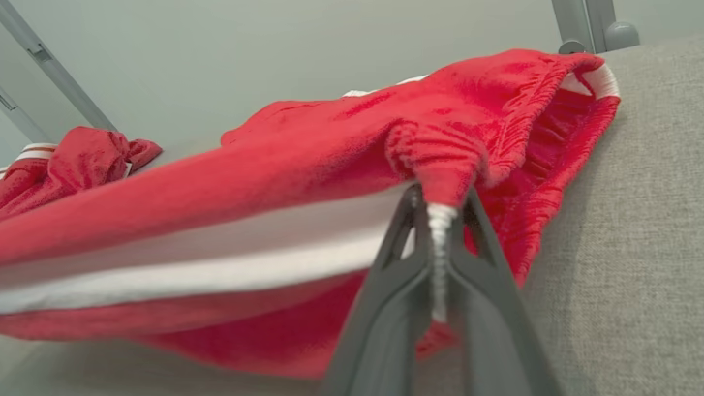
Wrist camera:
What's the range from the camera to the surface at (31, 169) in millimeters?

The surface at (31, 169) sits 487 millimetres from the camera.

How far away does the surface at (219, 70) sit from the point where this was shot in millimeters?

Relative to the camera, the surface at (219, 70) sits at a depth of 872 millimetres.

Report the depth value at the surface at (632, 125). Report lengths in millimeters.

The surface at (632, 125) lies at roughly 210 millimetres from the camera.

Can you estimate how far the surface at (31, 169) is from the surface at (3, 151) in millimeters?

Measured in 3D, the distance from the surface at (3, 151) to the surface at (31, 169) is 590 millimetres.

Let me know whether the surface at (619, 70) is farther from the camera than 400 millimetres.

No

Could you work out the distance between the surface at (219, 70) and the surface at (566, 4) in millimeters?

The actual distance between the surface at (219, 70) and the surface at (566, 4) is close to 594 millimetres.

